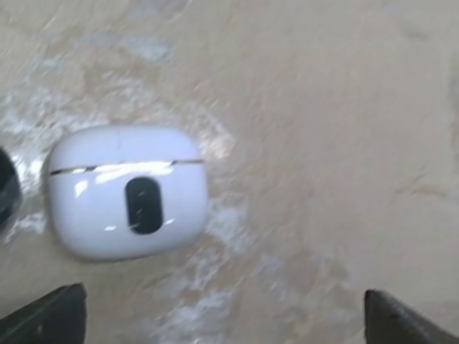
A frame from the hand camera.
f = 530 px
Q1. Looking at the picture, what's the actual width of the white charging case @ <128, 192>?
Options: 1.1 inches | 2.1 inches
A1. 2.1 inches

